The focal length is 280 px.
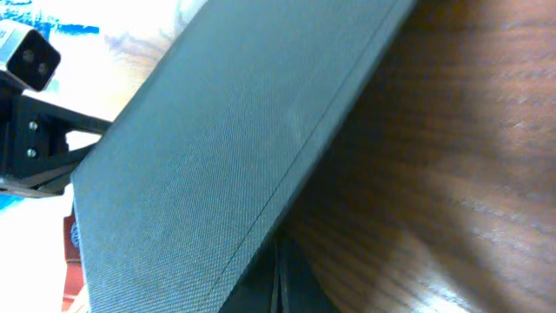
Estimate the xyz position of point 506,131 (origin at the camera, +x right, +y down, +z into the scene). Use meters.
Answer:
(0.067, -0.007, 0.081)

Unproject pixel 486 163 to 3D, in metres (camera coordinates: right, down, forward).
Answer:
(0.064, 0.002, 0.084)

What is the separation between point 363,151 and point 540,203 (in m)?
0.056

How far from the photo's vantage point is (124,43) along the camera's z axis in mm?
516

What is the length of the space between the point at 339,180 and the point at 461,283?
0.184 ft

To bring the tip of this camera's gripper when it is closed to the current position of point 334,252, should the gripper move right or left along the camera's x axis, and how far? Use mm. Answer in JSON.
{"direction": "right", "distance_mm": 26}

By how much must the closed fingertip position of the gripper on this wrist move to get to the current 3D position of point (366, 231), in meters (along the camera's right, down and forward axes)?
(0.037, -0.004, 0.018)

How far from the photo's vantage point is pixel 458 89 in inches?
3.61

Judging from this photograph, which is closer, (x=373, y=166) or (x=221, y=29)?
(x=373, y=166)

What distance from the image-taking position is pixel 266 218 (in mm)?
92

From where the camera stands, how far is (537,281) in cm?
7.4

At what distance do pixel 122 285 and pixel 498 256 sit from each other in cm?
13.2

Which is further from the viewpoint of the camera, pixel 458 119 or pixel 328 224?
pixel 328 224

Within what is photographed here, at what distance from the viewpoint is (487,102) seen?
85 mm

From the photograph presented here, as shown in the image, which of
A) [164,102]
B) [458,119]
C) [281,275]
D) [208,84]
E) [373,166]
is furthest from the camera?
[164,102]

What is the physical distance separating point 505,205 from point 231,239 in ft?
0.273

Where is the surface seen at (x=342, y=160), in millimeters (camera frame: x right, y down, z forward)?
(30, 2, 124)

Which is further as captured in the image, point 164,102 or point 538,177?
point 164,102

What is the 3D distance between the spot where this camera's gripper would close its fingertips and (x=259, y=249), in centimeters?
1.0

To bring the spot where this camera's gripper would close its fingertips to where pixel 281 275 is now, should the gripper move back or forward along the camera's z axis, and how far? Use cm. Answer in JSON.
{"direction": "back", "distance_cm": 2.5}

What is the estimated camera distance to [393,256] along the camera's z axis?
0.103 m

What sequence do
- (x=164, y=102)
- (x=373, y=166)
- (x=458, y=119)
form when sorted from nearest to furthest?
(x=458, y=119), (x=373, y=166), (x=164, y=102)

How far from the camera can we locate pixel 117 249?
0.127 m

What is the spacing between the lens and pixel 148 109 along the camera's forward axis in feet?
0.636

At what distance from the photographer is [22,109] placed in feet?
0.677

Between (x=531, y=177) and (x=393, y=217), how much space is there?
4.2cm

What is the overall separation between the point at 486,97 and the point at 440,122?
15 millimetres
